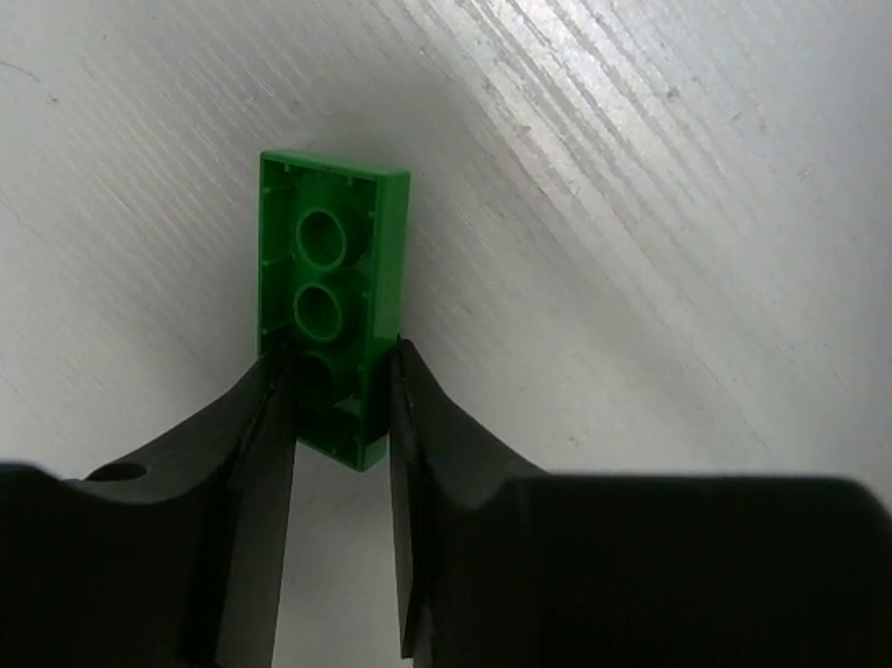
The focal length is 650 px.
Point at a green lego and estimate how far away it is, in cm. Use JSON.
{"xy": [331, 214], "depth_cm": 12.5}
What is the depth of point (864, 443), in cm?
15.0
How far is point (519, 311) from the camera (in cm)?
14.8
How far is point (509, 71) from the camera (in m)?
0.132
